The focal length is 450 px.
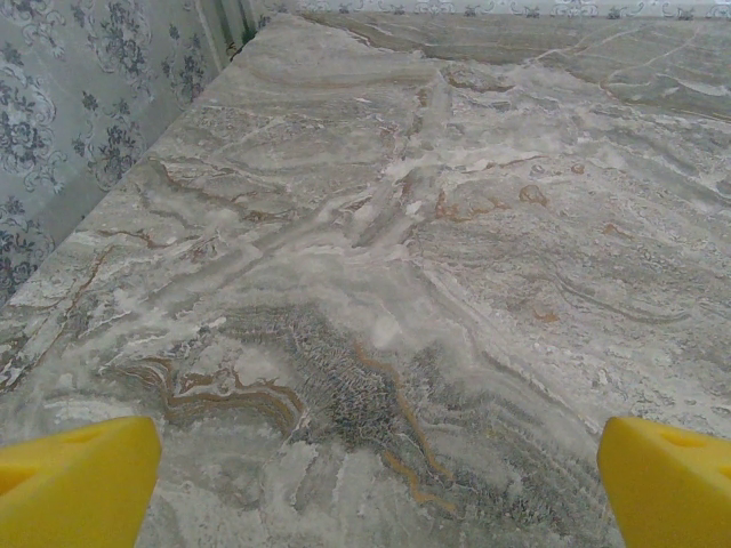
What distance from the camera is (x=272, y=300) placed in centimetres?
20.1

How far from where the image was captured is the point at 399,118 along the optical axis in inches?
11.27

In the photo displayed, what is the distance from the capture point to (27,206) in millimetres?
279

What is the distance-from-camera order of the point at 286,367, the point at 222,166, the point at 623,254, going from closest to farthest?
the point at 286,367, the point at 623,254, the point at 222,166

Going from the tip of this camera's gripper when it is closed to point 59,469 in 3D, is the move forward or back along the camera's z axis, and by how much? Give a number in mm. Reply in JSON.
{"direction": "back", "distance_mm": 25}

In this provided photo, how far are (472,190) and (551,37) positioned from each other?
19.2 cm

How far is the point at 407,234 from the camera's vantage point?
21.9cm

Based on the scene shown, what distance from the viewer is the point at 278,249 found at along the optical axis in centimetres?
22.0

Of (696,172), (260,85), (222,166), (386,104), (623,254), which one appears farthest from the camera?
(260,85)

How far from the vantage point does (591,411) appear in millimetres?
157

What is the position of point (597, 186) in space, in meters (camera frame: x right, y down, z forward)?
(0.117, -0.046, 0.230)

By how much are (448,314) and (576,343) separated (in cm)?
5.1

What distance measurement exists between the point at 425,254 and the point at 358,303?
0.134 ft

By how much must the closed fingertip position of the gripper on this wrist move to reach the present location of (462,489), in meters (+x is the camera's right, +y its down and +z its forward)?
(0.028, 0.035, 0.052)

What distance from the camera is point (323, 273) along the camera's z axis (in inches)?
8.19

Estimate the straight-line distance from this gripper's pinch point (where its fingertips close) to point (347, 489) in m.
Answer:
0.066

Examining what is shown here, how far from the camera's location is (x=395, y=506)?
0.143 m

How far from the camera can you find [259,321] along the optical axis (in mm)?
194

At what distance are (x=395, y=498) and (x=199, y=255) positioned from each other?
147 millimetres

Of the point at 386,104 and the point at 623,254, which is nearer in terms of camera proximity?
the point at 623,254

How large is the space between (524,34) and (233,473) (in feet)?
1.181

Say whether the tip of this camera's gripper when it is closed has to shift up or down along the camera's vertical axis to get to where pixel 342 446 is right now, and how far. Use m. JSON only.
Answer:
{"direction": "down", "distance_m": 0.025}

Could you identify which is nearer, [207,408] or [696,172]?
[207,408]

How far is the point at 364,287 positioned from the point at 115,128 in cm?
26.1

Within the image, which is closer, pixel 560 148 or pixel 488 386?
pixel 488 386

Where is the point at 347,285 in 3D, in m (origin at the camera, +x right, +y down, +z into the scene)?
(-0.010, 0.005, 0.202)

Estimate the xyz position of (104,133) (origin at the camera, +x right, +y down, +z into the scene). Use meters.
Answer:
(-0.196, -0.104, 0.327)
